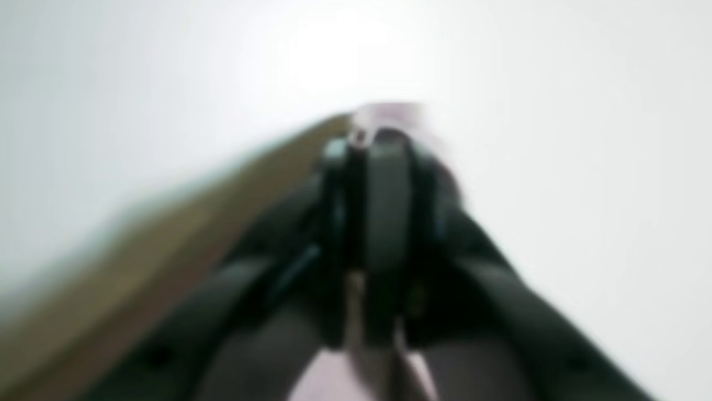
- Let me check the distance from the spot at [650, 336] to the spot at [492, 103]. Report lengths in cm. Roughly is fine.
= 14
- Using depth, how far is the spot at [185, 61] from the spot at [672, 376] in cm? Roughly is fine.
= 25
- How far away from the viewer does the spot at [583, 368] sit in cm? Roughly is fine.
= 6
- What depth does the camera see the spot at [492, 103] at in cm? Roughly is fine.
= 16
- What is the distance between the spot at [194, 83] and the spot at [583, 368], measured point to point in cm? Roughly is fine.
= 10
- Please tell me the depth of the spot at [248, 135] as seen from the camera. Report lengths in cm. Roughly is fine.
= 12
